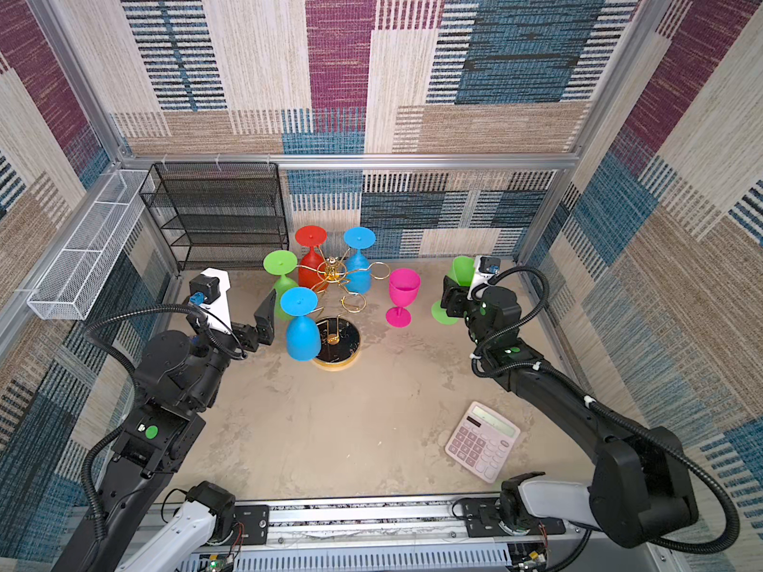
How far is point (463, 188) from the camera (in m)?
1.06
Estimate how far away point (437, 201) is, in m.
1.11
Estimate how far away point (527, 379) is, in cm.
57.5
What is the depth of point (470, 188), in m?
1.07
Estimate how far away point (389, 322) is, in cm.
106.8
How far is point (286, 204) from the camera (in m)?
1.09
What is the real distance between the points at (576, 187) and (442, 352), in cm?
57.8
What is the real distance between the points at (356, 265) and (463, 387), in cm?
42.5
